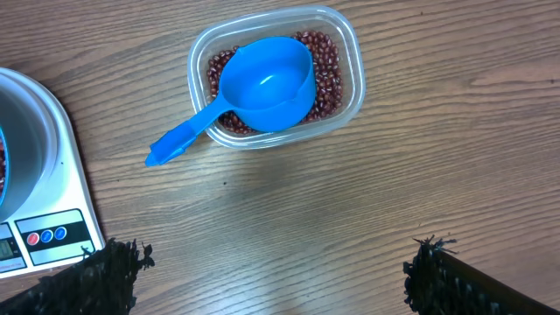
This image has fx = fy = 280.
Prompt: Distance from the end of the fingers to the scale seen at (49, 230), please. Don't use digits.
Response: three hundred twenty-six millimetres

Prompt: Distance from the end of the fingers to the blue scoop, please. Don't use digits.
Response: two hundred thirty-six millimetres

